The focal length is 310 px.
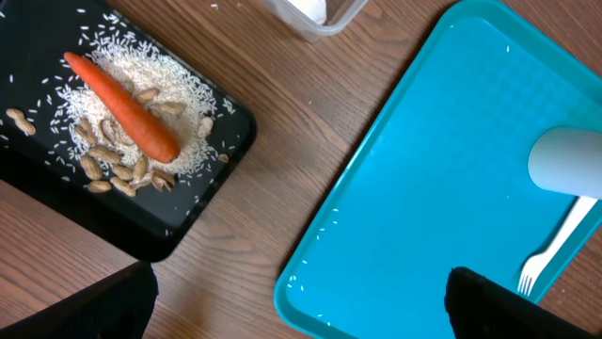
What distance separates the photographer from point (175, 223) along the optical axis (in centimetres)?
33.3

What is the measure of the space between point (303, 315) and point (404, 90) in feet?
0.928

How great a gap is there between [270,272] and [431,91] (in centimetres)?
27.0

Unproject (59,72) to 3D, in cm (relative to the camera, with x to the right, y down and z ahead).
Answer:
(-23.3, -9.3, 28.9)

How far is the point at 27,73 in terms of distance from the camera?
28.8 cm

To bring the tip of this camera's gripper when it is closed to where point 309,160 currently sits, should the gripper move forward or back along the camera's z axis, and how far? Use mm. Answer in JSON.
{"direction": "forward", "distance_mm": 237}

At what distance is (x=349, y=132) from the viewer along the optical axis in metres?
0.329

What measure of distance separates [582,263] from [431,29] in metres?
0.357

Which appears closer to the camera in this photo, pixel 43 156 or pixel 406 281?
pixel 43 156

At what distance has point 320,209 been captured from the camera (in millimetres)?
335

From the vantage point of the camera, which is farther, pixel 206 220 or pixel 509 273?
pixel 509 273

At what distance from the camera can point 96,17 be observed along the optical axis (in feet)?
0.920

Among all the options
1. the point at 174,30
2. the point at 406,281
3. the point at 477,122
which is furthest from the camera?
the point at 406,281

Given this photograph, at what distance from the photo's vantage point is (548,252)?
37.2 cm

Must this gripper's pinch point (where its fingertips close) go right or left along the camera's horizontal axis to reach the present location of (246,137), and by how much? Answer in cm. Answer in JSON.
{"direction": "left", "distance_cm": 5.7}

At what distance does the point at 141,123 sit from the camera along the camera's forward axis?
0.909 ft

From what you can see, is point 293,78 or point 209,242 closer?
point 293,78

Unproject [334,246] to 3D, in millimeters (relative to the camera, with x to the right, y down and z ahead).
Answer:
(37, 87, 353)

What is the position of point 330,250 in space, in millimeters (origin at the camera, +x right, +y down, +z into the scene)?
(32, 92, 353)

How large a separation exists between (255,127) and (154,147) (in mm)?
97

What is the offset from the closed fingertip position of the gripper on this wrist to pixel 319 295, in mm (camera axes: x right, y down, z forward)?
(21, 115, 270)

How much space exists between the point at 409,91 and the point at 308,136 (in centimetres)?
11.7

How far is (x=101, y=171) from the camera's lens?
12.21 inches

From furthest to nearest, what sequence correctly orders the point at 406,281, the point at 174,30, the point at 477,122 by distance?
the point at 406,281
the point at 477,122
the point at 174,30

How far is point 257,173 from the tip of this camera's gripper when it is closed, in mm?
242

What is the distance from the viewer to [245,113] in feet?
1.026

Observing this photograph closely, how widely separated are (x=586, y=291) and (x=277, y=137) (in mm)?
451
